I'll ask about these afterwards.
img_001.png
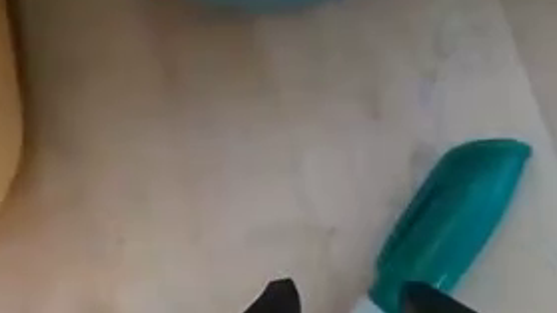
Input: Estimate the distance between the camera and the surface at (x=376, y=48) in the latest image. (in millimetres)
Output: About 130mm
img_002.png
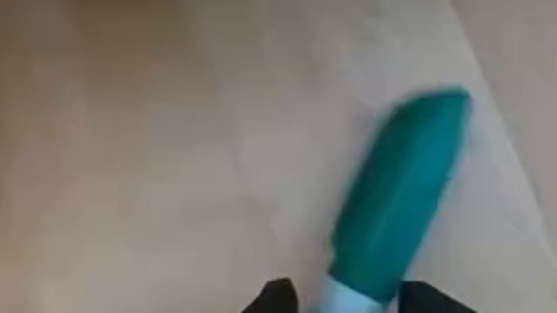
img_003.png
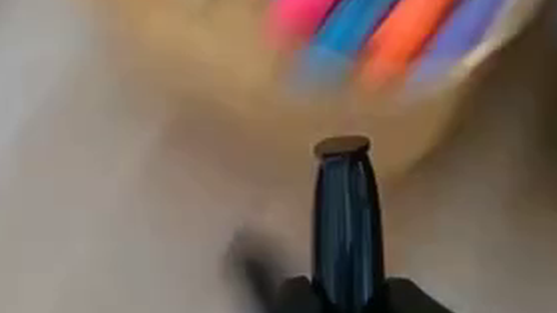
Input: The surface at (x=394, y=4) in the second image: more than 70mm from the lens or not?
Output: Yes
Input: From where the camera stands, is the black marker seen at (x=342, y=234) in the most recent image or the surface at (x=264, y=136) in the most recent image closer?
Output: The black marker seen at (x=342, y=234) in the most recent image
